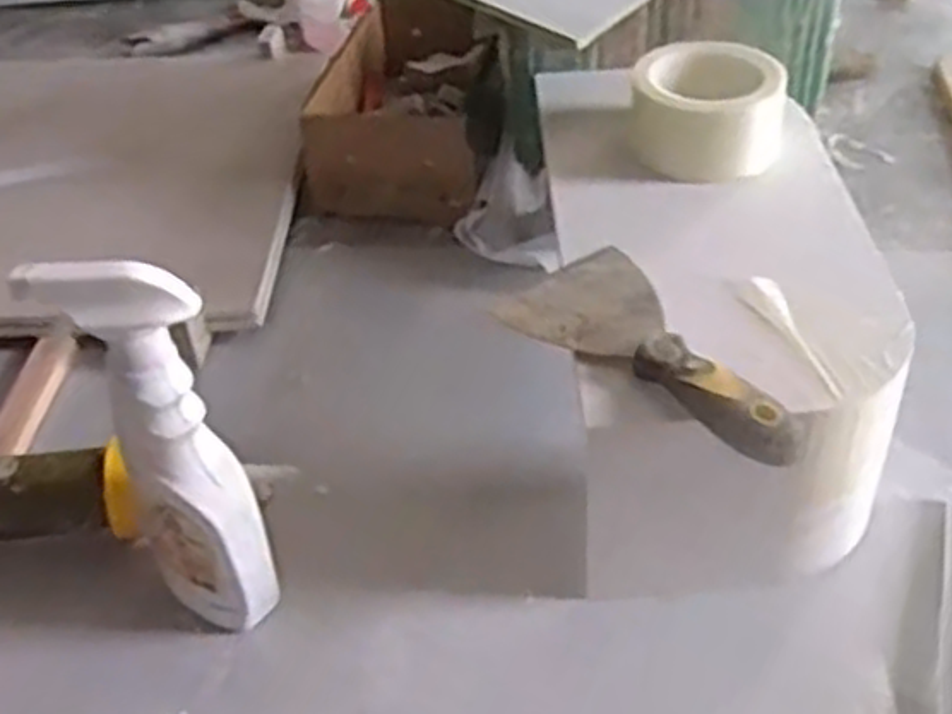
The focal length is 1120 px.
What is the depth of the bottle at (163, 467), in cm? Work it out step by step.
Edge pixels: (62, 262), (255, 625)
True size ≈ 22.9 cm
Size in the image = √((255 − 62)² + (625 − 262)²) = 411 px
Depth = focal length × true size / size in the image = 1120 × 22.9 / 411 = 62.4 cm
